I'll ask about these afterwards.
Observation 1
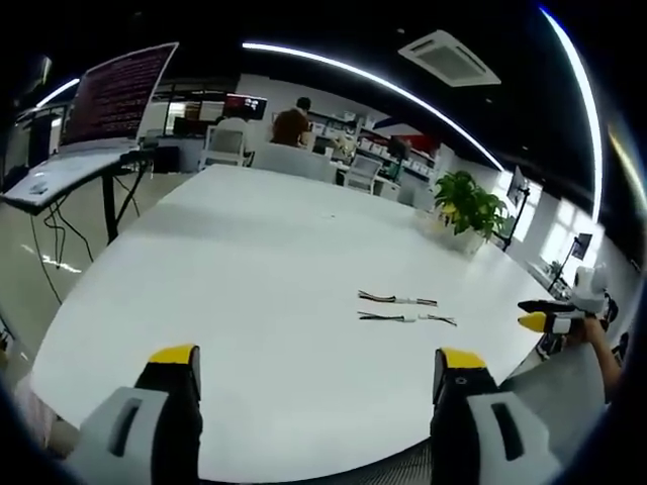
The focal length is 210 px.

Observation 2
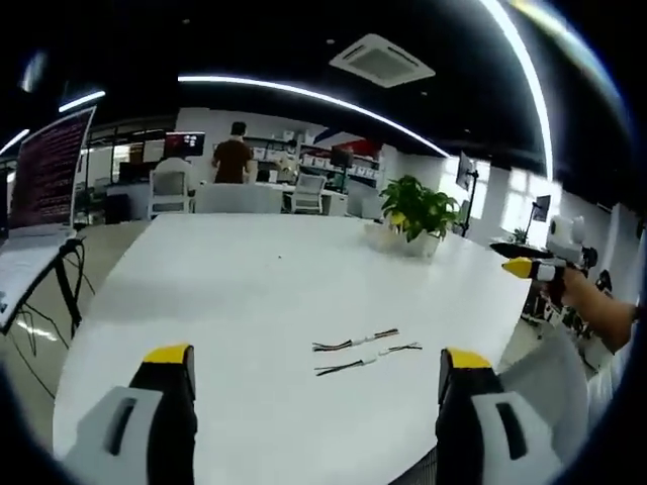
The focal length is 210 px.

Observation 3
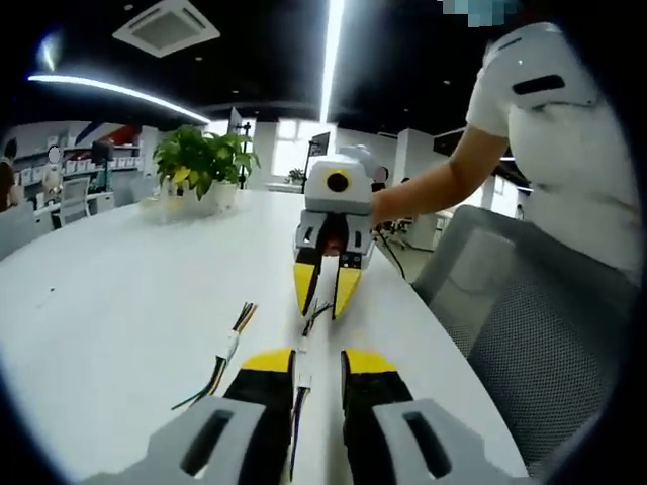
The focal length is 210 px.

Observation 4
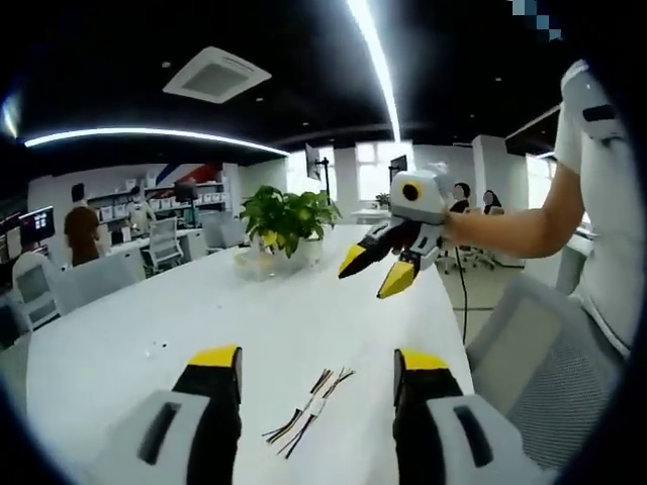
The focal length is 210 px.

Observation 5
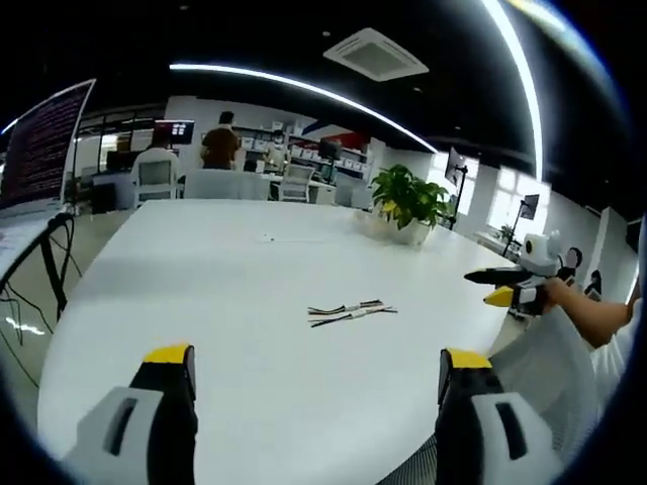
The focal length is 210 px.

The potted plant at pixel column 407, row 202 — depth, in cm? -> Approximately 79 centimetres
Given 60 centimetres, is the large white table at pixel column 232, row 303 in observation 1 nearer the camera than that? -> Yep
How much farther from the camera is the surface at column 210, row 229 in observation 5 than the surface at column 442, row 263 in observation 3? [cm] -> 30 centimetres
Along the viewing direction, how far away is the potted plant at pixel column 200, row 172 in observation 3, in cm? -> Approximately 54 centimetres
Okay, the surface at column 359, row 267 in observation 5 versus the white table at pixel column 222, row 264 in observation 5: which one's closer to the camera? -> The white table at pixel column 222, row 264 in observation 5
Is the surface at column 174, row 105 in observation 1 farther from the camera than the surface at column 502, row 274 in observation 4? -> Yep
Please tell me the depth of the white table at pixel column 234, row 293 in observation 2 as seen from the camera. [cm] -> Approximately 42 centimetres
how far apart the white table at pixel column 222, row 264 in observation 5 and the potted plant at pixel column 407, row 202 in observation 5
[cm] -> Approximately 70 centimetres
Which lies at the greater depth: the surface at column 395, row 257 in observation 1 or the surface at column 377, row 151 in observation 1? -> The surface at column 377, row 151 in observation 1
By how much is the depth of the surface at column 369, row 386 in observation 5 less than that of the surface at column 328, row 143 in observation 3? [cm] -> 257 centimetres
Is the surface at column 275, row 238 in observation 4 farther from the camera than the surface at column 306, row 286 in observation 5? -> Yep
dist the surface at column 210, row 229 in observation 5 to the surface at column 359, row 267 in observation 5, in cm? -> Approximately 46 centimetres
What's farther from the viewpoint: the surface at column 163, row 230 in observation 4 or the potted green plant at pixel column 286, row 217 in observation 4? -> The surface at column 163, row 230 in observation 4
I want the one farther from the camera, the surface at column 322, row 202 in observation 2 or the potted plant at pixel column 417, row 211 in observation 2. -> The surface at column 322, row 202 in observation 2
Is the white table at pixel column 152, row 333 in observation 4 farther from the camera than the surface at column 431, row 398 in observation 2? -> Yep
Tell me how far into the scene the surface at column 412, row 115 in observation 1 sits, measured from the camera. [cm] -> Approximately 480 centimetres
